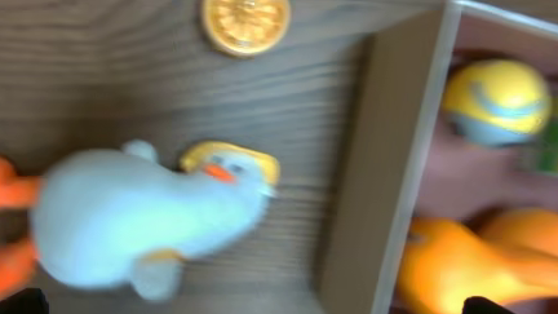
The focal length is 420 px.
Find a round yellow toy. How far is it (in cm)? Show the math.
Position in the image: (496, 97)
Edge pixels: (496, 60), (496, 145)
Size in the image = 145 - 60 = 85 px
Physical size ≈ 5.2 cm
Distance = focal length · physical size / size in the image = 420 · 5.2 / 85 = 25.7 cm
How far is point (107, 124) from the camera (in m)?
0.27
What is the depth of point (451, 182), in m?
0.31
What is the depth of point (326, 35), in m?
0.28
